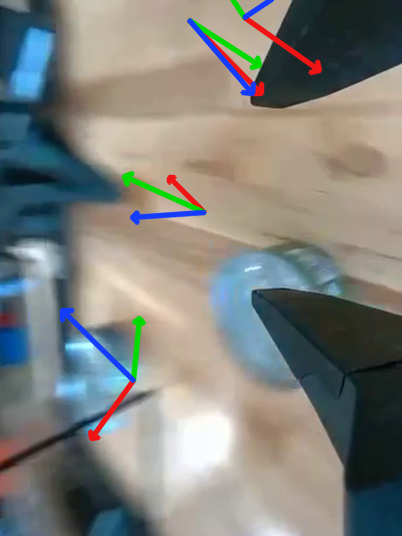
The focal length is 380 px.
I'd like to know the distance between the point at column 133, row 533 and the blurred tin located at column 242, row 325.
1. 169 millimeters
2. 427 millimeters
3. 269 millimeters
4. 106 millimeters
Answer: 2. 427 millimeters
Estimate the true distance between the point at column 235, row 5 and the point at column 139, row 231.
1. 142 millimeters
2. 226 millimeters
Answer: 2. 226 millimeters
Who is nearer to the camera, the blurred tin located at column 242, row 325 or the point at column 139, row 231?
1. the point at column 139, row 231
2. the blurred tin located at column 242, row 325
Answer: 2. the blurred tin located at column 242, row 325
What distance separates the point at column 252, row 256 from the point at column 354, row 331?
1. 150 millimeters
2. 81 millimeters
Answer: 1. 150 millimeters
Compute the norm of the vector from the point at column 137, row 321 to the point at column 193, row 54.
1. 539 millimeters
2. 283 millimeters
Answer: 2. 283 millimeters
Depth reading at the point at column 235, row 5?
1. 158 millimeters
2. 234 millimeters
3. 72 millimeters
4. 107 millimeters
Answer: 2. 234 millimeters
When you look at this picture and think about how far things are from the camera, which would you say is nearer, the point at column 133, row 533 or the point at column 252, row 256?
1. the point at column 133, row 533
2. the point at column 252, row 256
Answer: 2. the point at column 252, row 256
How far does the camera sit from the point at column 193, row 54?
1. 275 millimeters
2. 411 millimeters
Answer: 1. 275 millimeters
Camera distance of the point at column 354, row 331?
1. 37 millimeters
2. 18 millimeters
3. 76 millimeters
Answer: 3. 76 millimeters
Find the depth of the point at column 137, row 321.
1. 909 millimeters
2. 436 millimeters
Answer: 2. 436 millimeters
